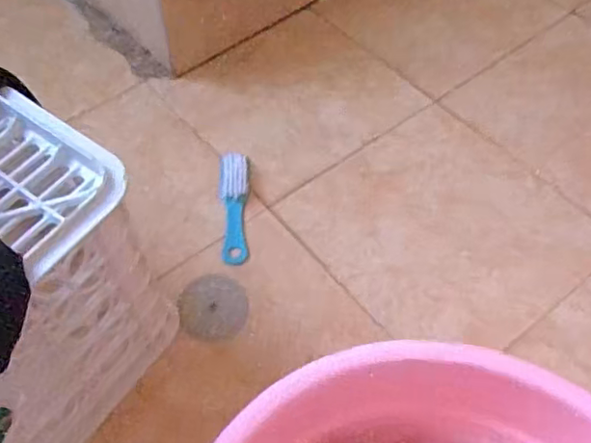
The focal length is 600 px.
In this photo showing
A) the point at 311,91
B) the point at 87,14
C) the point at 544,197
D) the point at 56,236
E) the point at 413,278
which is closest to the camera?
the point at 56,236

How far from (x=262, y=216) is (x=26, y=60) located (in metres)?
0.46

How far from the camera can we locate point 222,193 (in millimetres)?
749

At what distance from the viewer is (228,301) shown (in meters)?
0.67

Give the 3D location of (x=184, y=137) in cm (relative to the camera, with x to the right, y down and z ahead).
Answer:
(-15.4, -11.7, 81.0)

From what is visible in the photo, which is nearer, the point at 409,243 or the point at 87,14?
the point at 409,243

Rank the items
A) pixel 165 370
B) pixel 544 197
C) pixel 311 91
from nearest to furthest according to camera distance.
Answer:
pixel 165 370 → pixel 544 197 → pixel 311 91

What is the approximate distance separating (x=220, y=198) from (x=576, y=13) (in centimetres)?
67.0

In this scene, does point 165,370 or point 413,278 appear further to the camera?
point 413,278

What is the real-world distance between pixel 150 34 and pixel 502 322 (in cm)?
61.0

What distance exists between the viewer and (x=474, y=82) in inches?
35.09

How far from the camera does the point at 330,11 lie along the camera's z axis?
37.56 inches

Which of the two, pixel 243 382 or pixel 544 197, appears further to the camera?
pixel 544 197

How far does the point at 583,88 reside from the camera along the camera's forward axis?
2.939 feet

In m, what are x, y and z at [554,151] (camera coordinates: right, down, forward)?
(0.343, -0.094, 0.832)

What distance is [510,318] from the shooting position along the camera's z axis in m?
0.68

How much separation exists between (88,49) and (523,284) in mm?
712

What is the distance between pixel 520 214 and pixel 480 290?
0.411 feet

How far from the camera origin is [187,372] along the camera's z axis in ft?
2.05

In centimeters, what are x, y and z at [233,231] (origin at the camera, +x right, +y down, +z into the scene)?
(-7.6, 1.2, 72.6)

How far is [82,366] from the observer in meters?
0.53

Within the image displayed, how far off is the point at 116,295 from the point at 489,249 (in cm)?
44.1

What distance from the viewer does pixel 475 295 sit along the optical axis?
69.4cm
